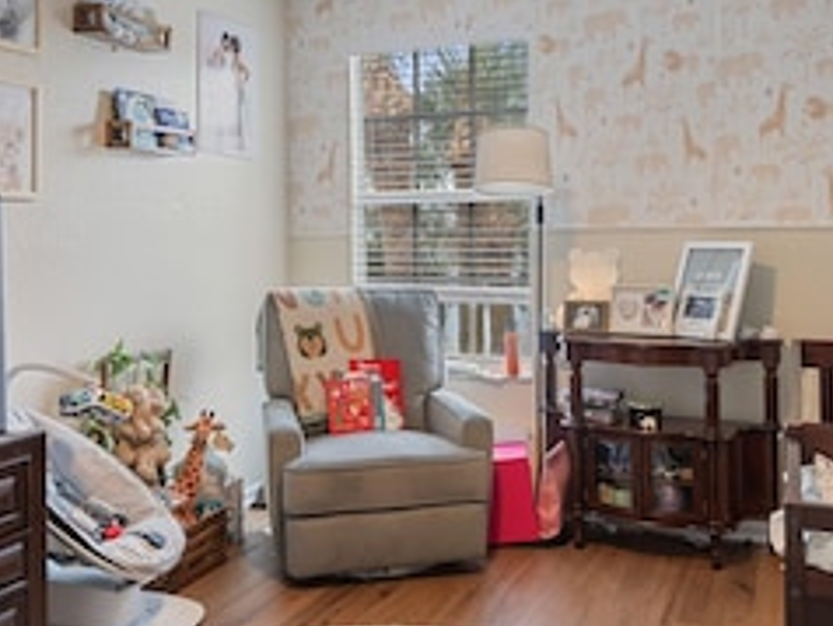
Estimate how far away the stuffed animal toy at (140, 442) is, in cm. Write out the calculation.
Endpoints: (146, 386), (142, 480)
Real span ≈ 34.5 cm
Span in pixels = sqrt((146 - 142)^2 + (480 - 386)^2) = 94 px
Focal length ≈ 930 px
Distance from the camera = focal length * real span / span in pixels = 930 * 34.5 / 94 = 341.3 cm
